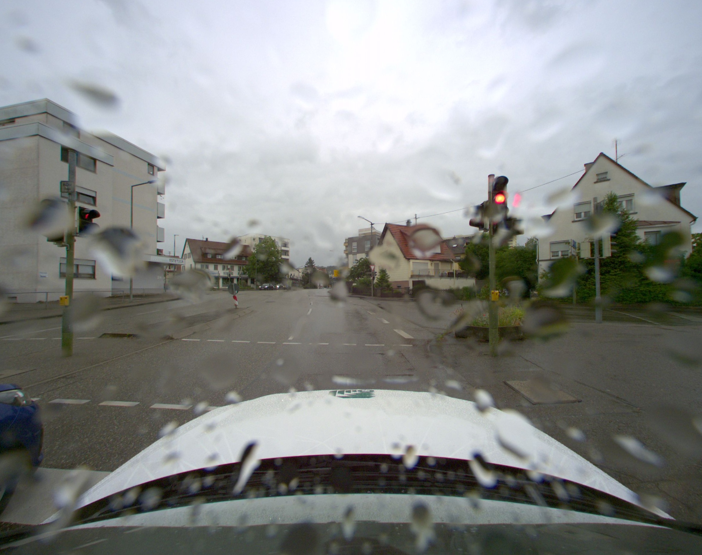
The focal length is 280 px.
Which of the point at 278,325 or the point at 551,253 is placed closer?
the point at 278,325

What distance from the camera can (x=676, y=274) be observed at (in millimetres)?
17066

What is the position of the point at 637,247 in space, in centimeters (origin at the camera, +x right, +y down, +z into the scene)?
(1820, -186, 1812)

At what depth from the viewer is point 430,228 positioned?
129 ft

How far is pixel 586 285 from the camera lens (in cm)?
1937

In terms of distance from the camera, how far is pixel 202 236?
75046 mm

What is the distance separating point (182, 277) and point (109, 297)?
5497cm

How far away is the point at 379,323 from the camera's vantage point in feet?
35.3

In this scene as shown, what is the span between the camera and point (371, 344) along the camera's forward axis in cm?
721

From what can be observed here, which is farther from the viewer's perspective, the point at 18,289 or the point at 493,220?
the point at 18,289

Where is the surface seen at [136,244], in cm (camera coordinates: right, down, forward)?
(-2228, -339, 2903)

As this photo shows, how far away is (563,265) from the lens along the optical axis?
2268 centimetres

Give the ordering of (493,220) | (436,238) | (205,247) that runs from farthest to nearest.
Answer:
1. (205,247)
2. (436,238)
3. (493,220)

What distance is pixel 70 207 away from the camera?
18.7 ft

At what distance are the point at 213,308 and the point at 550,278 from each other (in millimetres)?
22975

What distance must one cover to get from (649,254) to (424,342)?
19667mm

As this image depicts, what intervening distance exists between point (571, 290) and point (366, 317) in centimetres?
1652

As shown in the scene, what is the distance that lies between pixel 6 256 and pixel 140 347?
24806 mm

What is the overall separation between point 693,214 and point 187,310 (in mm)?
31325

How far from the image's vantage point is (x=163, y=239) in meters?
32.2

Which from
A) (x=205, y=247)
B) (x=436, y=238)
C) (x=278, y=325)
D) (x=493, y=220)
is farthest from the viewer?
(x=205, y=247)

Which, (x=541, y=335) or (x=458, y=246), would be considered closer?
(x=541, y=335)

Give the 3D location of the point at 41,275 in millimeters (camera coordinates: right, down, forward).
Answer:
(-22159, -157, 19833)
